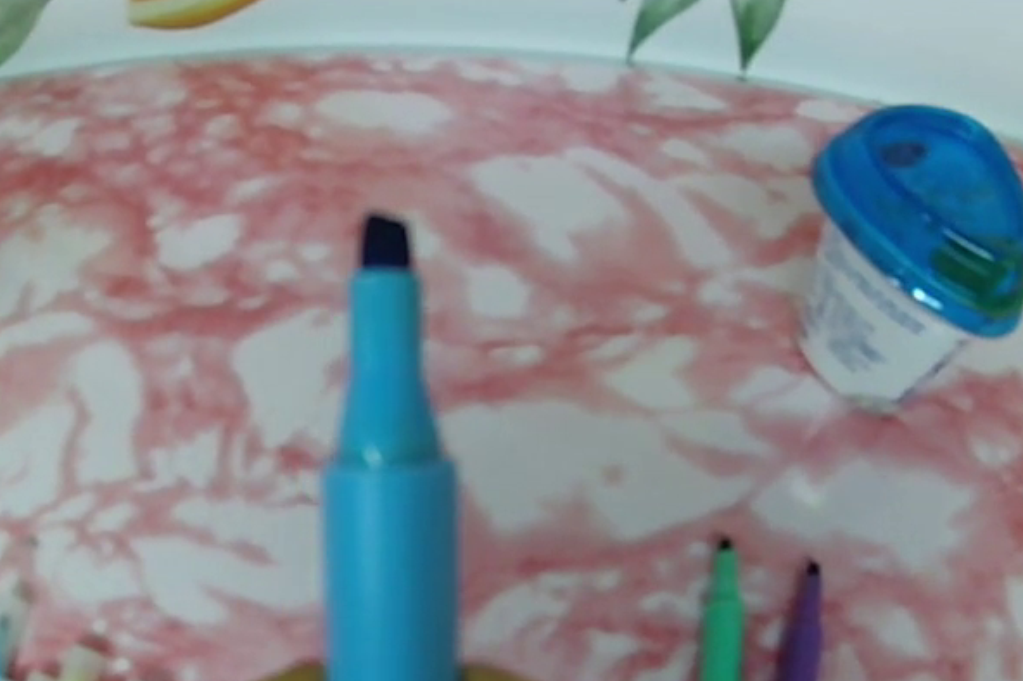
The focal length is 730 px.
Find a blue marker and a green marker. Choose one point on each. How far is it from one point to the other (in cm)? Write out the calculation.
Blue marker: pixel (389, 479), depth ≈ 6.8 cm
Green marker: pixel (719, 668), depth ≈ 20.9 cm
Offset across the image ≈ 14.4 cm
Depth offset = 20.9 − 6.8 = 14.1 cm
Distance = √(offset across the image² + depth offset²) = √(14.4² + 14.1²) = 20.2 cm
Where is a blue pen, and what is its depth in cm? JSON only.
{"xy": [9, 614], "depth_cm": 26.0}
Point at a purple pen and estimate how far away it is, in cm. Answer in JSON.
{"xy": [800, 647], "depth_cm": 20.6}
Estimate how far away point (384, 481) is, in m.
0.068
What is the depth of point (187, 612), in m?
0.256
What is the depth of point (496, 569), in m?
0.253
